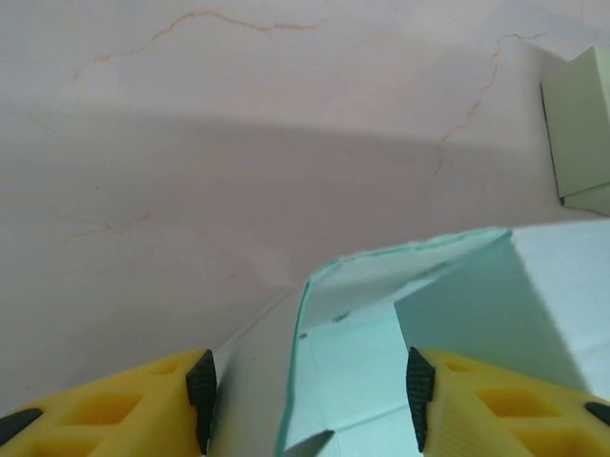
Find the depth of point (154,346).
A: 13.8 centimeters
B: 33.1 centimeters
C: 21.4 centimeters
A: 13.8 centimeters
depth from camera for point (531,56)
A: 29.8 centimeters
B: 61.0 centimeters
A: 29.8 centimeters
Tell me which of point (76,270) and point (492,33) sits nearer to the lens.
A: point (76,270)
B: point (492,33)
A: point (76,270)
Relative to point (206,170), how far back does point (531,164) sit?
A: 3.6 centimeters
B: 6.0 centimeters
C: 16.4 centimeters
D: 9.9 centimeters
D: 9.9 centimeters
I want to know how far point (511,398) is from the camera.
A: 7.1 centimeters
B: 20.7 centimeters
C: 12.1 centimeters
A: 7.1 centimeters
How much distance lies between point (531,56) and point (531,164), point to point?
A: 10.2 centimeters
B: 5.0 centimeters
A: 10.2 centimeters
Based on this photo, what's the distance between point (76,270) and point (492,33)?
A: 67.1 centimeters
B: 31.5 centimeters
B: 31.5 centimeters
